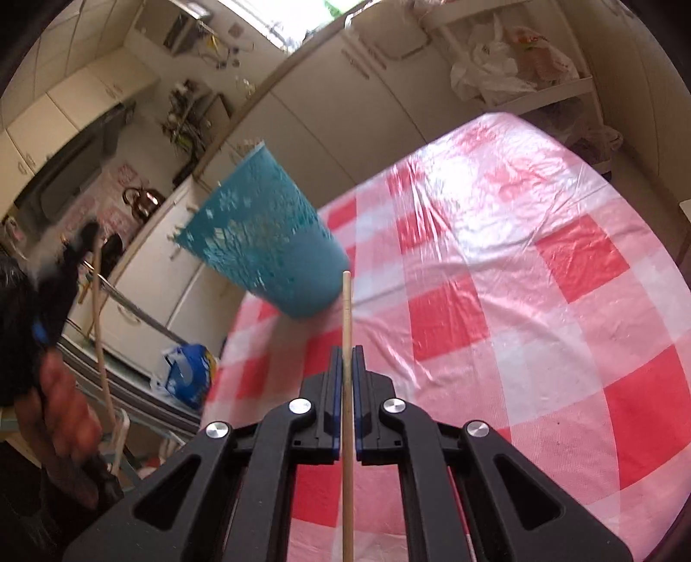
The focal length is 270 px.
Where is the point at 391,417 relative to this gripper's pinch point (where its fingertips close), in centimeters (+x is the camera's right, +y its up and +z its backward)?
(1.2, -0.2, 5.6)

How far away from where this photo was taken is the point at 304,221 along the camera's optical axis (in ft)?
0.780

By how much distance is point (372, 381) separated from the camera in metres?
0.093

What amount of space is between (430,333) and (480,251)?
0.252 ft

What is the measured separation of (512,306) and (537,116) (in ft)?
2.462

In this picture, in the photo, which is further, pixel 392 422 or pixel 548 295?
pixel 548 295

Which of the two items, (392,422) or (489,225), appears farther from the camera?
(489,225)

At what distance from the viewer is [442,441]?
0.065 m

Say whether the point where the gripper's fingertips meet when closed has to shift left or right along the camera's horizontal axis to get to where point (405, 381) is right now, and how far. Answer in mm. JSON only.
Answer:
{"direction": "right", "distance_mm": 38}

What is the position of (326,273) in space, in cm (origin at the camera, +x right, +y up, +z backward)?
(-2.1, 1.5, -26.4)

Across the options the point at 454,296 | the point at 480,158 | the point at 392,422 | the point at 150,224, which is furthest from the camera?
the point at 150,224

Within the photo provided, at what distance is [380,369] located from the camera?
18.8 cm

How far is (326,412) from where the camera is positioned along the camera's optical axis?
8.0cm

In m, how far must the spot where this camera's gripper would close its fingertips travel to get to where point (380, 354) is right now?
0.073

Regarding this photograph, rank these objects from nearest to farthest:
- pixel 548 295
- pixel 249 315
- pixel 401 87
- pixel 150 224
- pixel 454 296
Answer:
pixel 548 295, pixel 454 296, pixel 249 315, pixel 401 87, pixel 150 224

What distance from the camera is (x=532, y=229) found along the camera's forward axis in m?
0.163

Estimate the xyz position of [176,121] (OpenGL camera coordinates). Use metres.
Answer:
(-1.211, 1.190, -1.311)

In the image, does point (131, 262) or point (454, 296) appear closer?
point (454, 296)

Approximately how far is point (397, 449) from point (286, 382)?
0.654 ft

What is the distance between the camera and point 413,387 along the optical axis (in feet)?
0.530

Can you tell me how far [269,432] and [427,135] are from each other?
3.387 feet

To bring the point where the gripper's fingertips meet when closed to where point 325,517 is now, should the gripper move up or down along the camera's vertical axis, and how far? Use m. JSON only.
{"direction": "down", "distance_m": 0.118}

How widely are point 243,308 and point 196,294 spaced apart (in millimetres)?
1000

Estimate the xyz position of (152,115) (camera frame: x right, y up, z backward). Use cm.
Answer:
(-151.5, 135.1, -129.5)

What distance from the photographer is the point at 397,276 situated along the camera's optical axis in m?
0.234

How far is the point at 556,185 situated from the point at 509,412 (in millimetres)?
186

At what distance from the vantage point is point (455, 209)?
0.233 meters
